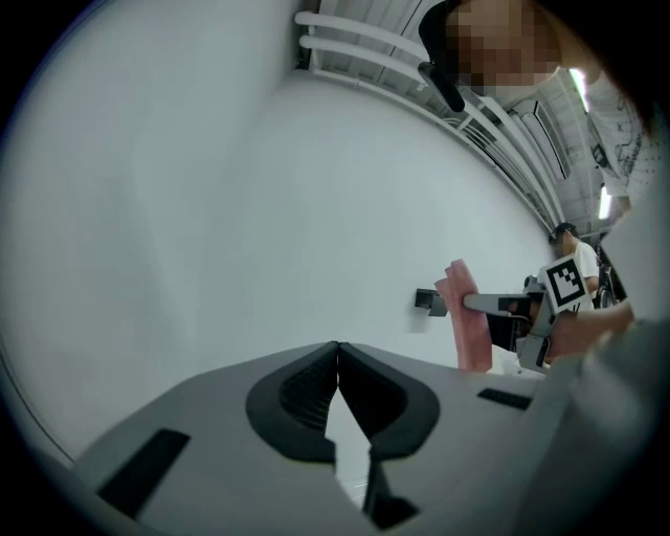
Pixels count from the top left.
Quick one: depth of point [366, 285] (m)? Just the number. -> 0.730
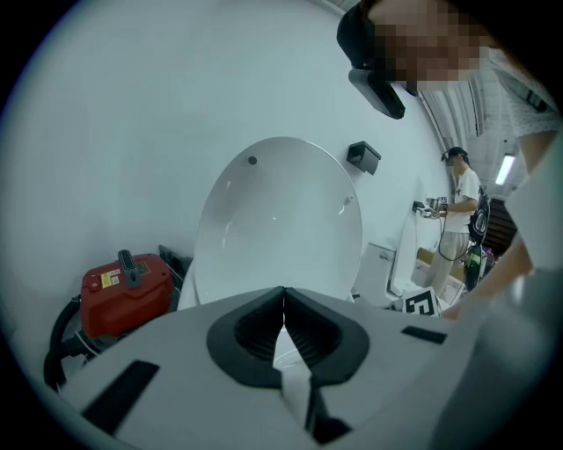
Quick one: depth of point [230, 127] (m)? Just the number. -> 0.443
